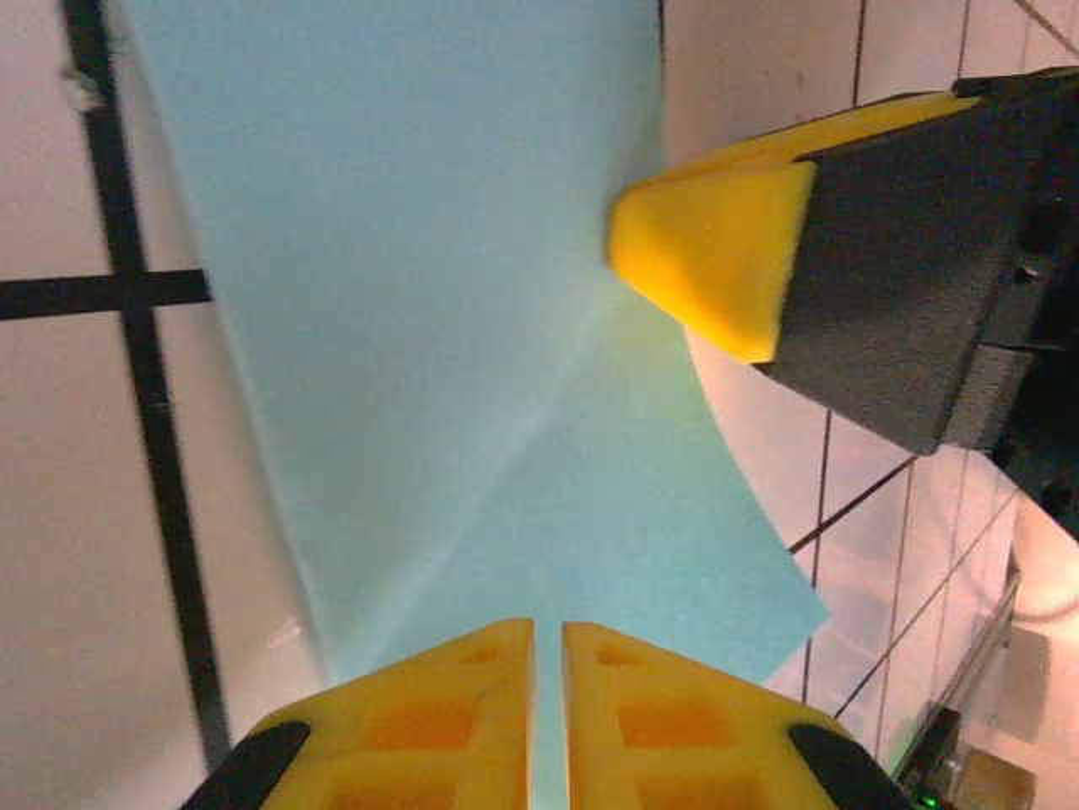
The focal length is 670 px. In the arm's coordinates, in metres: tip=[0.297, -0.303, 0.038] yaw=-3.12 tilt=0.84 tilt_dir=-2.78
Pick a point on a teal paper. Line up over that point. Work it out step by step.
Teal paper: pixel (493, 442)
Spot straight below the gripper: (423, 586)
Offset right in the picture: about 0.014 m
Offset up in the picture: about 0.023 m
Picture right, in the arm's axes = (cos(yaw), sin(yaw)) = (cos(-3.12), sin(-3.12)) = (-1.000, -0.022)
Picture up, in the arm's axes = (-sin(yaw), cos(yaw)) = (0.022, -1.000)
Move = offset right * picture right + offset up * picture up = 0.014 * (-1.000, -0.022) + 0.023 * (0.022, -1.000) = (-0.013, -0.023) m
New position = tip + move = (0.297, -0.303) + (-0.013, -0.023) = (0.284, -0.326) m
Distance to move = sqrt((-0.013)^2 + (-0.023)^2) = 0.026 m
Lined up before the move (within 0.02 m)? 0.026 >= 0.02, so no
